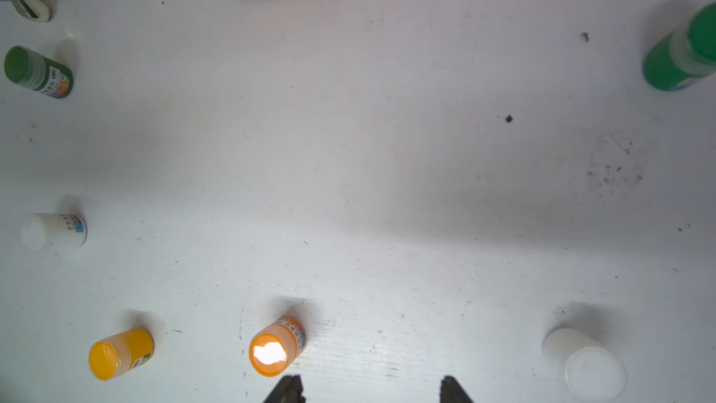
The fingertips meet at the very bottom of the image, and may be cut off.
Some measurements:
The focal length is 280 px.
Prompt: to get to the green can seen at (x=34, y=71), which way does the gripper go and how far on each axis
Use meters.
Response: Left 0.312 m, then up 0.096 m, then forward 0.233 m.

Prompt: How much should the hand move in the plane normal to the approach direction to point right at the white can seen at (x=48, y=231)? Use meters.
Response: Left 0.293 m, then down 0.027 m.

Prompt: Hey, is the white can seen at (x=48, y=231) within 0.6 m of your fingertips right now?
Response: Yep.

